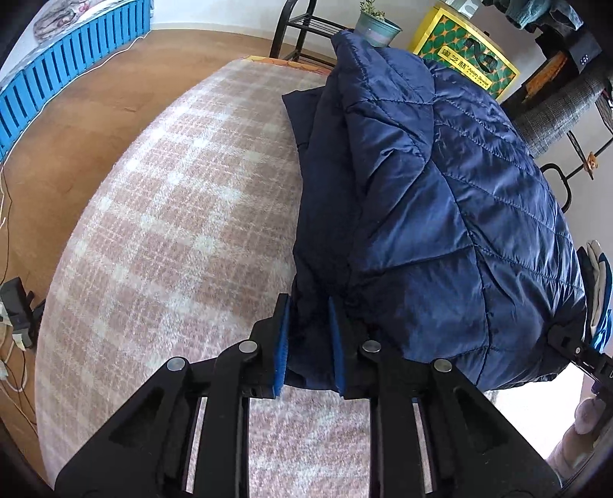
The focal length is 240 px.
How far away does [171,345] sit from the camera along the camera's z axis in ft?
0.36

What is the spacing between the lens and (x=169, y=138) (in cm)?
16.8

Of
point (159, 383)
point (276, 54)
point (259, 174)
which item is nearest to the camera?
point (159, 383)

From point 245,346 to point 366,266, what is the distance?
6.6 centimetres

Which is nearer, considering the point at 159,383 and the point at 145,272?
the point at 159,383

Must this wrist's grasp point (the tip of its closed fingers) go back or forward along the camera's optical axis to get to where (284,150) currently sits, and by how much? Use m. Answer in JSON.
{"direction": "forward", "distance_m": 0.050}

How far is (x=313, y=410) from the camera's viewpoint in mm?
110

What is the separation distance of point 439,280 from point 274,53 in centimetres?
81.5

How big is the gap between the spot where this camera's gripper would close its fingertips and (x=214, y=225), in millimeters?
76

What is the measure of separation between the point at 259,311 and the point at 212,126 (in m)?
0.16

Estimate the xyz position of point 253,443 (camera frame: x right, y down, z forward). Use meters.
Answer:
(-0.030, 0.113, 0.096)

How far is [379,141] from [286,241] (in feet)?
0.28

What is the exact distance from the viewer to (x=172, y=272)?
12.6cm

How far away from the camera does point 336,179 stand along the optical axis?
5.49 inches

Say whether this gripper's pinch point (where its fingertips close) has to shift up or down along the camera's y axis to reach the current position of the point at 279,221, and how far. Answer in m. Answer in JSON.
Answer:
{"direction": "up", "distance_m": 0.049}

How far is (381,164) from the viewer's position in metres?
0.12

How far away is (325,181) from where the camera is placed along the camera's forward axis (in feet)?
0.46

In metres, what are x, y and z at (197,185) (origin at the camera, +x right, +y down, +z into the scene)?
(-0.079, -0.042, 0.154)

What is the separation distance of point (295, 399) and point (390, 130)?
170 mm

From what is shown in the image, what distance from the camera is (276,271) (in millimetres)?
139

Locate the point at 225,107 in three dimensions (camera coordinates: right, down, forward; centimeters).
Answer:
(-8.0, -13.4, 19.6)

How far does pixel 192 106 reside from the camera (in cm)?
19.1

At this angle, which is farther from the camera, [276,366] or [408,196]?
[408,196]

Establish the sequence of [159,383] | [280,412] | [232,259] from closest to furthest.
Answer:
[159,383], [280,412], [232,259]

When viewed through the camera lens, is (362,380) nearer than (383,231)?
Yes

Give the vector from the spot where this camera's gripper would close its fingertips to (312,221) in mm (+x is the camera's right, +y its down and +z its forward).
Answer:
(3, -47, 2)

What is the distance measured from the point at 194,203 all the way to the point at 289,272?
0.264ft
